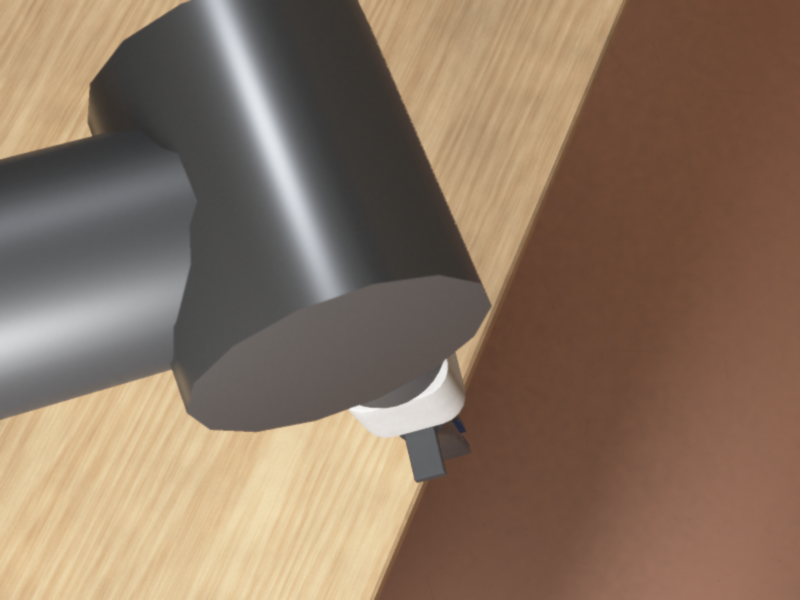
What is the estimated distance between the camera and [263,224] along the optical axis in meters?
0.420

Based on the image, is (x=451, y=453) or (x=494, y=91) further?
(x=494, y=91)

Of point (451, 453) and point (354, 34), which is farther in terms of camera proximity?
point (451, 453)

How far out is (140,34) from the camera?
1.478 ft

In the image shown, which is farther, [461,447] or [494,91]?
[494,91]

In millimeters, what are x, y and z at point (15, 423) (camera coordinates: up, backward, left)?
(-69, -881, 216)

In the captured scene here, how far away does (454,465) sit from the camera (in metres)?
1.579

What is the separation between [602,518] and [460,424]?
0.845 metres

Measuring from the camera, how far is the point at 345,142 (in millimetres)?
434

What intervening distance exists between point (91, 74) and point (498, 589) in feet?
2.486

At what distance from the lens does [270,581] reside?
84.7cm

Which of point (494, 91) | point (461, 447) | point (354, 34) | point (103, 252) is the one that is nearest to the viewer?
point (103, 252)

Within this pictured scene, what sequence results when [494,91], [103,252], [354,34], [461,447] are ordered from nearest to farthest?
[103,252] < [354,34] < [461,447] < [494,91]

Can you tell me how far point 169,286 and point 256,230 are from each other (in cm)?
3.0

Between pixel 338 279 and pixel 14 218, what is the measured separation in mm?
89

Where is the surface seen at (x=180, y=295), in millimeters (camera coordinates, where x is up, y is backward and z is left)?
(1, -432, 60)

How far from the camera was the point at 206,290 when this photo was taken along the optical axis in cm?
42.4

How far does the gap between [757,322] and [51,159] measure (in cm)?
129.6

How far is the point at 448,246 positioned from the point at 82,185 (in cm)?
10.2

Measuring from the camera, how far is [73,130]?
0.954m

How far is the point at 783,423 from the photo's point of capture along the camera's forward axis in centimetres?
160.0

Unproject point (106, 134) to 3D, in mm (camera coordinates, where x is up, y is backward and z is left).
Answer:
(48, -454, 85)

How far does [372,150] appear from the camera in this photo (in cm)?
43.7
